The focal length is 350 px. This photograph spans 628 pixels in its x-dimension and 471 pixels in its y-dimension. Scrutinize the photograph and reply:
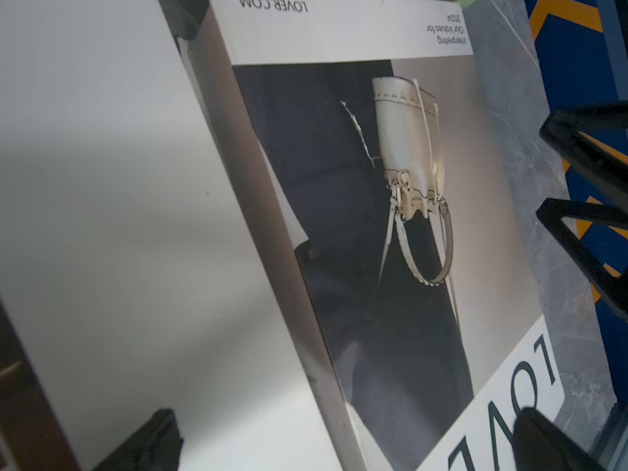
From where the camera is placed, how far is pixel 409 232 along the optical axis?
16.9 cm

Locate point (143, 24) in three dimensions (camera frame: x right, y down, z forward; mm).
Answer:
(-60, -71, 132)

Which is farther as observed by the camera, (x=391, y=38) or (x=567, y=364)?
(x=567, y=364)

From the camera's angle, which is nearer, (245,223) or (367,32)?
(245,223)

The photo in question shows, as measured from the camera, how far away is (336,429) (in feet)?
0.485

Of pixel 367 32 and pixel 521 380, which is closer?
pixel 367 32

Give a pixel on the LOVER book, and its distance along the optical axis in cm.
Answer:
(380, 196), 16.1 cm

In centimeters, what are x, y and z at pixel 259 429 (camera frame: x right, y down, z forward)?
(-2.0, 6.8, 13.5)

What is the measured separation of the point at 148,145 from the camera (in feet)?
0.420

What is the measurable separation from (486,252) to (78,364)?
199 millimetres

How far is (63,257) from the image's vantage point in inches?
4.44

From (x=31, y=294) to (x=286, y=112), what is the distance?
0.097 m

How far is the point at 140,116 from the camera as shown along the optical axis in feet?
0.420

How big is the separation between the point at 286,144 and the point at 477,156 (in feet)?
0.444

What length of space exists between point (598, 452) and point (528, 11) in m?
0.499

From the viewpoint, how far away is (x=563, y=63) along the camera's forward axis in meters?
0.401

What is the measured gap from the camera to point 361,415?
0.142 meters

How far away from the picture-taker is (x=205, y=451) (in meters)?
0.125
